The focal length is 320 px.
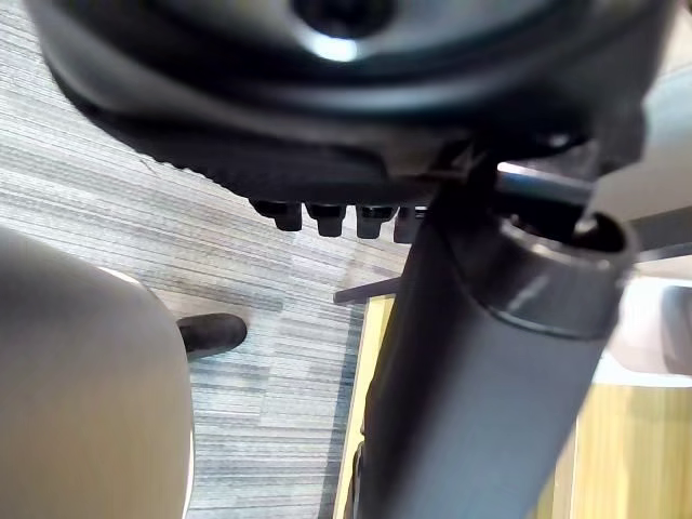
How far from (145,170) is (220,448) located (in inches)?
17.48

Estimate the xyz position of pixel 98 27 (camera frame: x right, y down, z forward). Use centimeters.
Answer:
(-3.1, -3.0, 3.8)

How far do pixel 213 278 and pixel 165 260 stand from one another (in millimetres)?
72

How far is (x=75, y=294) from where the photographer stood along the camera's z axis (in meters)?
0.10

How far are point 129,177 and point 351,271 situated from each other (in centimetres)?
38.4

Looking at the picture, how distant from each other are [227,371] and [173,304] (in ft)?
0.44

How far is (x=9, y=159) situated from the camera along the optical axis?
41.3 cm

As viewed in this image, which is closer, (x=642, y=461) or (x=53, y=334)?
(x=53, y=334)

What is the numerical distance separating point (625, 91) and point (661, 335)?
0.24 m

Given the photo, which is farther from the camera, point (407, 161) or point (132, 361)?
point (132, 361)

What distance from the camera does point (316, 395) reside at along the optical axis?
1.892 ft

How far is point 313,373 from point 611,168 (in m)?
0.58

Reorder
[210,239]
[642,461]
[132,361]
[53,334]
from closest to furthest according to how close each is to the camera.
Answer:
[53,334] → [132,361] → [642,461] → [210,239]

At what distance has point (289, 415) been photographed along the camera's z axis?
1.819ft

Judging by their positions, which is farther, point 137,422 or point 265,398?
point 265,398

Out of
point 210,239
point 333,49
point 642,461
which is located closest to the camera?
point 333,49

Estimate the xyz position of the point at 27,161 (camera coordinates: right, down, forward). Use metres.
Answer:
(-0.447, -0.153, 0.422)

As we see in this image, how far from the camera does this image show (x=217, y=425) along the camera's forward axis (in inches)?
19.89

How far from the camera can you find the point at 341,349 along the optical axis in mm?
604

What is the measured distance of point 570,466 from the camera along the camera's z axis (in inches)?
8.50

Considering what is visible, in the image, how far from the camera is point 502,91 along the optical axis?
0.04 m

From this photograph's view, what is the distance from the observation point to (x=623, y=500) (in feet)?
0.73

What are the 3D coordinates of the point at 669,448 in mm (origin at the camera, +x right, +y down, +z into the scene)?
(252, 141, 252)
